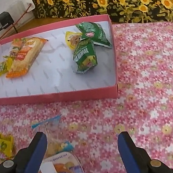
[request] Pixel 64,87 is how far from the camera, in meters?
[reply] 0.231
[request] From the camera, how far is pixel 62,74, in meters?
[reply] 0.247
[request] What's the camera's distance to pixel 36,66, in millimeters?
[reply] 273
